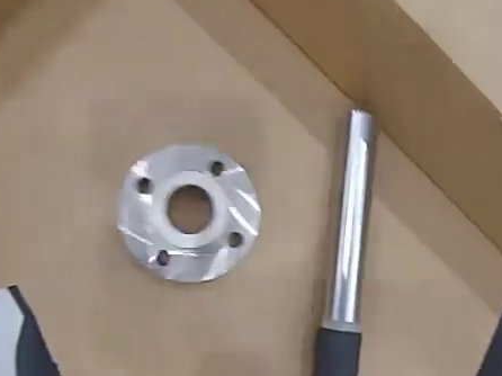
I'm about to grab the round metal flange at x=190, y=257. How wide is it?
Answer:
Roughly 5.7 cm.
In three-dimensional space, how far apart are the round metal flange at x=190, y=257 and the metal rod at x=346, y=291?
Answer:
Roughly 6.6 cm.
Say the depth of the metal rod at x=346, y=291.
Answer:
Roughly 22.8 cm.
